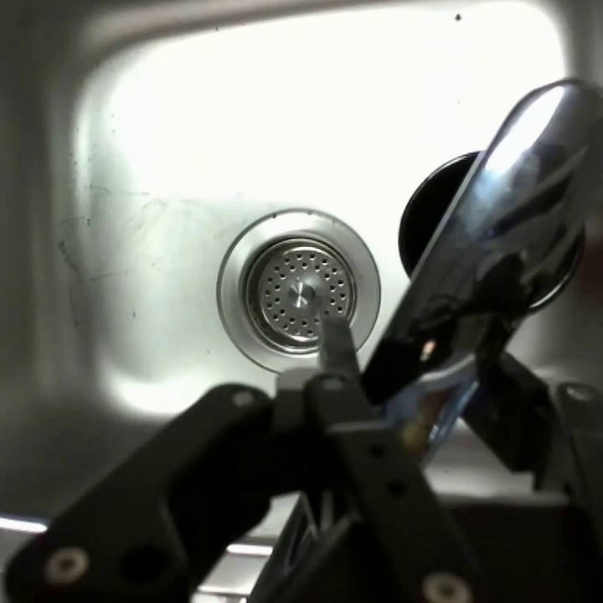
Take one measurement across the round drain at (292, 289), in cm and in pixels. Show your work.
True size: about 12.2 cm
Endpoints: (221, 316), (373, 260)
Apparent size = sqrt((373 - 221)^2 + (316 - 260)^2) = 162 px
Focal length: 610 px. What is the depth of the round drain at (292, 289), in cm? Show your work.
Depth = focal length * true size / apparent size = 610 * 12.2 / 162 = 45.9 cm
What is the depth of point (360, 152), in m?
0.441
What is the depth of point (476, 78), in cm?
41.8
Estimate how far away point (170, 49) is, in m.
0.468
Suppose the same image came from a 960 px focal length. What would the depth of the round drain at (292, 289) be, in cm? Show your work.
Depth = focal length * true size / apparent size = 960 * 12.2 / 162 = 72.3 cm
